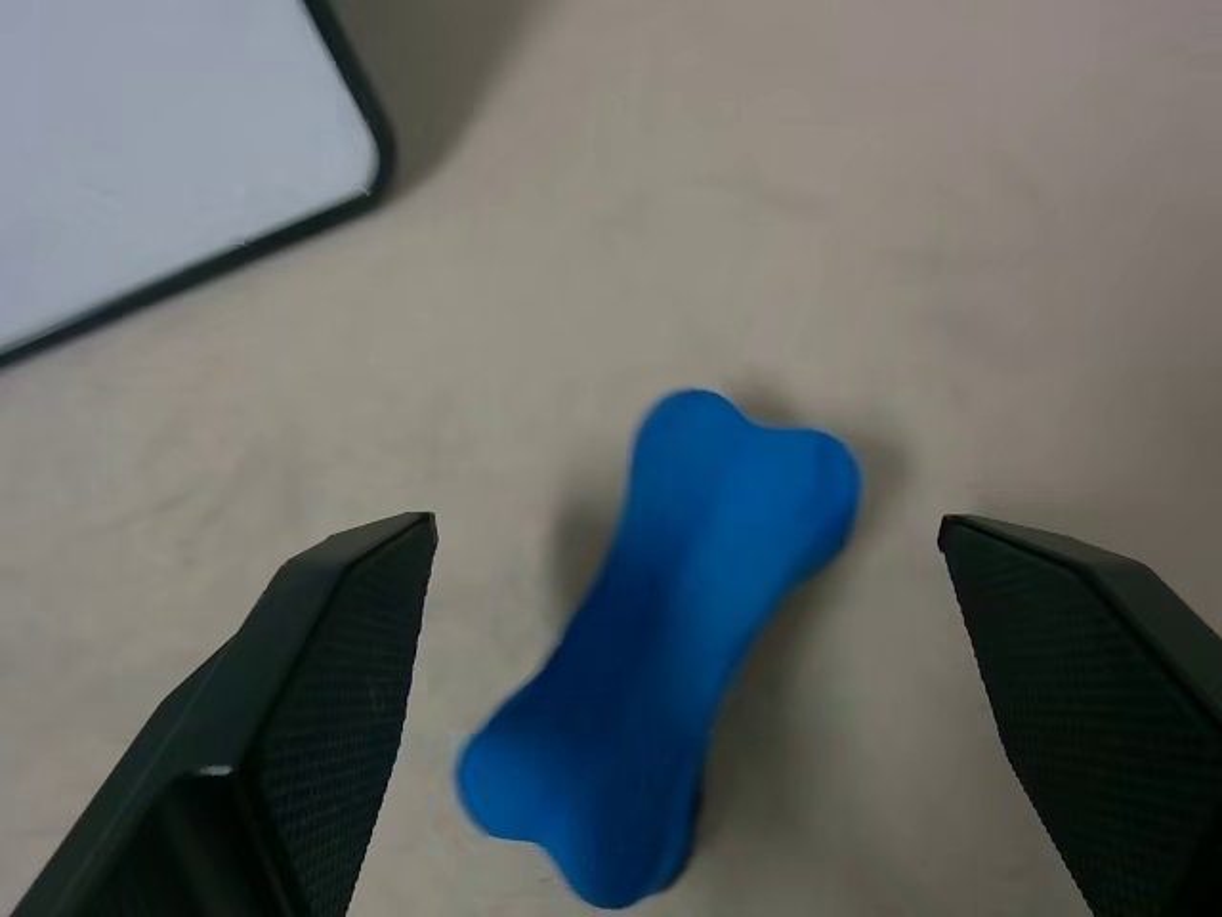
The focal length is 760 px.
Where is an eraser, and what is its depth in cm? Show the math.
Pixel: (671, 650)
Endpoints: (550, 857), (765, 427)
Size in the image = √((765 - 550)² + (857 - 427)²) = 481 px
Actual size ≈ 6.8 cm
Depth = focal length · actual size / size in the image = 760 · 6.8 / 481 = 10.7 cm
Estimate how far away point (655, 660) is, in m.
0.108
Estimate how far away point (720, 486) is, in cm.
11.6
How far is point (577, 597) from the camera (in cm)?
11.9
